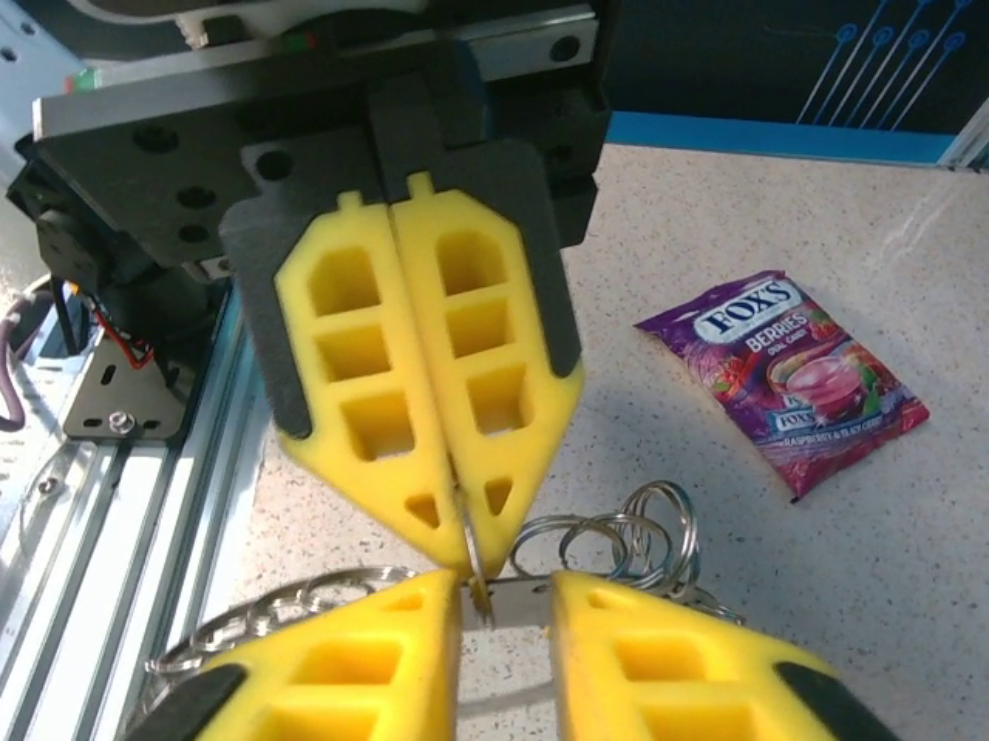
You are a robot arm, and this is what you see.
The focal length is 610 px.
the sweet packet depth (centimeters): 40.1
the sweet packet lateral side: right
